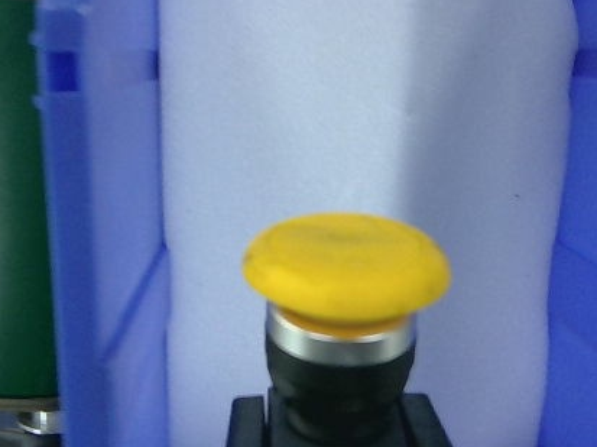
Q: How far into the scene is the spot at pixel (568, 88), counting from the camera, in inches? Number only.
A: 12.0
Q: What is the distance between the camera and the spot at pixel (55, 20), in inches? Number only.
A: 6.9
Q: Estimate the distance between the camera and the spot at pixel (505, 55). [inches] Number only.
A: 11.7
Q: What depth would a depth sensor at the camera report for the spot at pixel (127, 143), in inches? Number only.
A: 9.5
Q: Which one is deeper in the image, the spot at pixel (10, 353) or the spot at pixel (432, 177)?
A: spot at pixel (432, 177)
Q: Depth of the spot at pixel (389, 151) from the viewer, in inches? Number only.
A: 12.0
